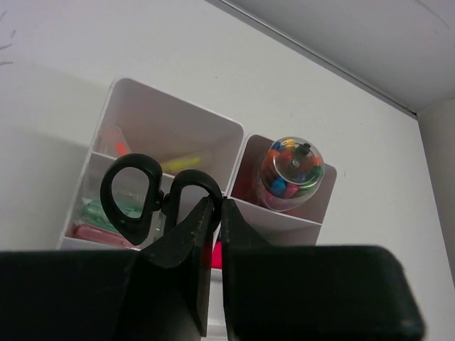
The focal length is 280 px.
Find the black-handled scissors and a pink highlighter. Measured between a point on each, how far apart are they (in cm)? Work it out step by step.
Black-handled scissors: pixel (135, 229), depth ≈ 14.6 cm
Pink highlighter: pixel (84, 231), depth ≈ 24.4 cm
Gap across the image ≈ 8.2 cm
Depth gap = 24.4 - 14.6 = 9.8 cm
Straight-line distance = √(gap across the image² + depth gap²) = √(8.2² + 9.8²) = 12.8 cm
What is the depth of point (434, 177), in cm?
65.2
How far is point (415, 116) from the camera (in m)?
0.71
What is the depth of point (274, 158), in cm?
19.2
